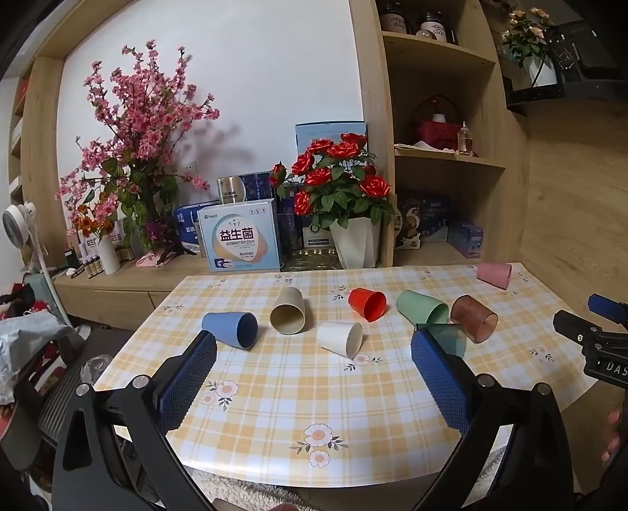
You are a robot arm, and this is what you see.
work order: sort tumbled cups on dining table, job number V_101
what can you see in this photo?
there are several coloured cups, a table, flower arrangements, some boxes, wooden shelves, a white fan and black gripper jaws.
I'd like the distance from the camera to the red rose pot near (353, 223). Tell me briefly.
It's roughly 67.7 cm from the lens.
closest to cam between the surface at (252, 315) and the surface at (404, 183)? Tell me briefly.
Looks like the surface at (252, 315).
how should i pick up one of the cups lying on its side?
grip it gently around the sides so it doesn't roll away or get squashed.
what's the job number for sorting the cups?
the job number is V_101.
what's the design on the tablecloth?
it has a yellow and white check with little flowers printed on it.
